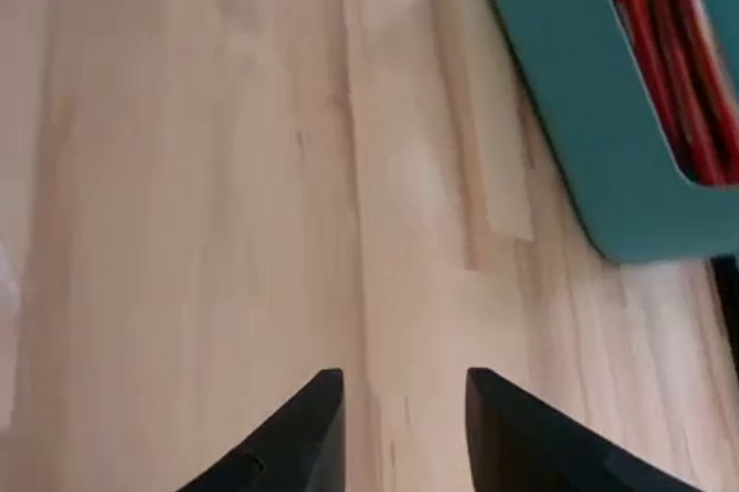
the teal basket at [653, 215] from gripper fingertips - 30.8 cm
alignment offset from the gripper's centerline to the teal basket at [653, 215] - right 16.7 cm; down 3.1 cm
